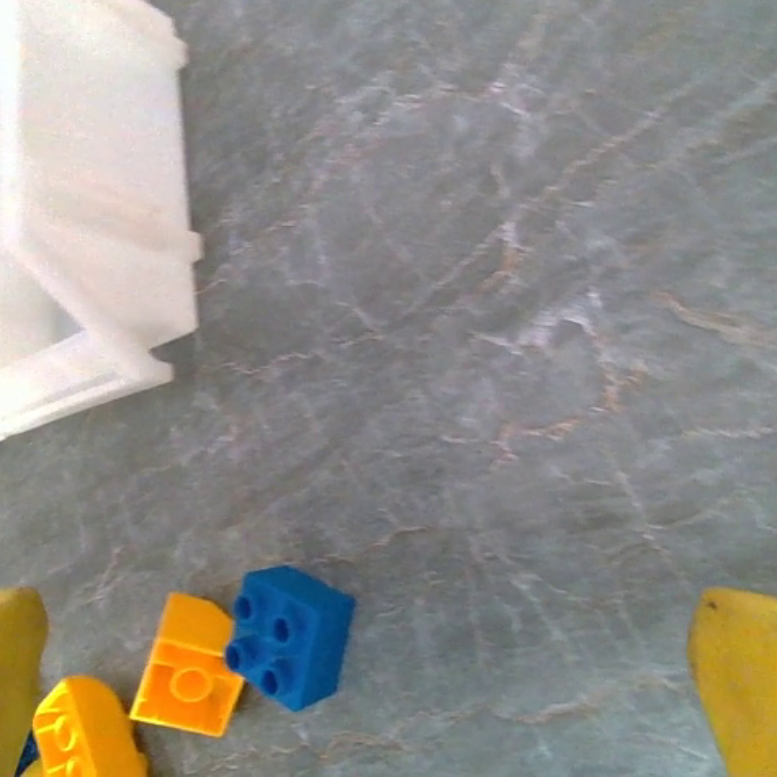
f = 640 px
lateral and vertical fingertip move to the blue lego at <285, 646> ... Left: 2.4 cm and down: 7.8 cm
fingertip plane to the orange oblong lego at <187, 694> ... 7.7 cm
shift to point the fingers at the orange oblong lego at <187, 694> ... Left: 6.1 cm and down: 11.6 cm
